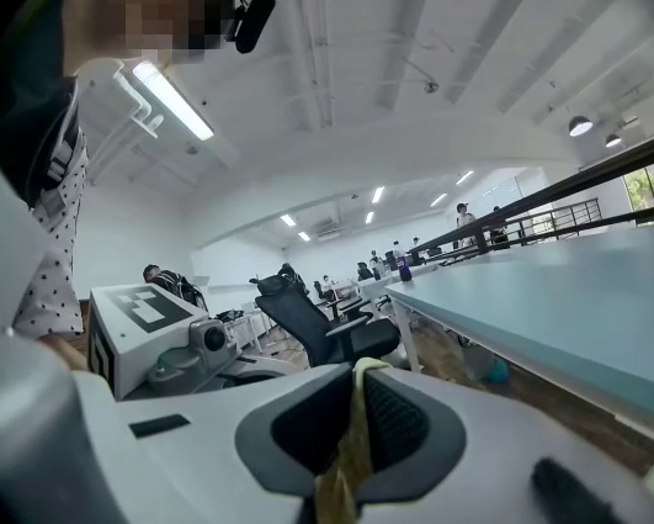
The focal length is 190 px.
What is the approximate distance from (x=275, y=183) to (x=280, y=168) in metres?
0.261

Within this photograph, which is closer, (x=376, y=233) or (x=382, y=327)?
(x=382, y=327)

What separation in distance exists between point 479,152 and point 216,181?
487.1cm

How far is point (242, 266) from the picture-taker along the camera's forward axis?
4.467 metres

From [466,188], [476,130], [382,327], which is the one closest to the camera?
[382,327]

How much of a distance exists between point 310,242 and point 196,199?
2.971 metres

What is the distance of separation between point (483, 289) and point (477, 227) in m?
1.131

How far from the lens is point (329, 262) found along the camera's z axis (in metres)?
5.157

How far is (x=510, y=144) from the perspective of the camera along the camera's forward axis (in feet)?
7.949

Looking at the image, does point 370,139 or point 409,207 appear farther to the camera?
point 409,207

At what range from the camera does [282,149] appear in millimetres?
2818

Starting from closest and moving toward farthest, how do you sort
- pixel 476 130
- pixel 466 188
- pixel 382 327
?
pixel 382 327, pixel 476 130, pixel 466 188

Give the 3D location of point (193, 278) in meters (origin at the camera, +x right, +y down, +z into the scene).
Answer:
(-2.192, 0.237, 2.782)

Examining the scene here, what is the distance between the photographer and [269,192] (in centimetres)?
281.6

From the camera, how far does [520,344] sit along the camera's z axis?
0.129 meters

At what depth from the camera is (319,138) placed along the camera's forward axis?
2778mm

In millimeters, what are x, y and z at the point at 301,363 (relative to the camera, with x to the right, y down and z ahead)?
(-369, 1305, 2229)

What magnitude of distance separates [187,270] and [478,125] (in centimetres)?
603.5

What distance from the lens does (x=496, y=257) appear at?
0.689 m

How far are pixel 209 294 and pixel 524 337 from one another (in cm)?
398.3

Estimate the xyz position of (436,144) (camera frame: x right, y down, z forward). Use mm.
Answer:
(1873, -2152, 2638)

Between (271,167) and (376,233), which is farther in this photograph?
(376,233)

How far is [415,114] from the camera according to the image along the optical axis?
266.6 cm
